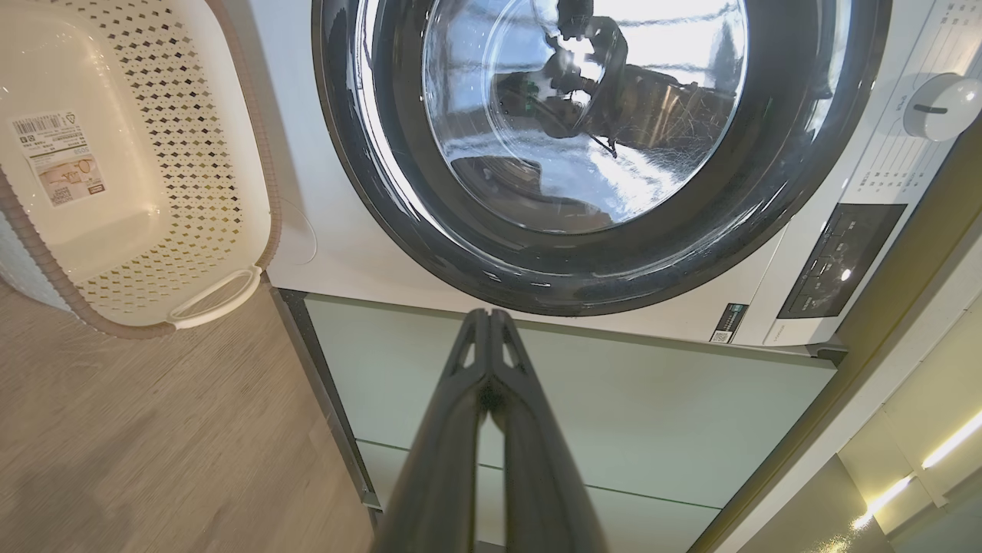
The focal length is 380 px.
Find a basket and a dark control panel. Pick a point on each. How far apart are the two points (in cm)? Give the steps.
Basket: at (222, 153), depth ~ 40.4 cm
Dark control panel: at (840, 262), depth ~ 39.6 cm
Gap in the image plane ~ 68.6 cm
Depth gap = 40.4 - 39.6 = 0.8 cm
Distance = sqrt(gap in the image plane**2 + depth gap**2) = sqrt(68.6**2 + 0.8**2) = 68.6 cm
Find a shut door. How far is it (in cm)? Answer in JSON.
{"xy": [791, 153], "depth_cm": 31.2}
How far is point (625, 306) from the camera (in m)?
0.419
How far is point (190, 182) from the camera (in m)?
0.417
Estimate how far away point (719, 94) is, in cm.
33.7
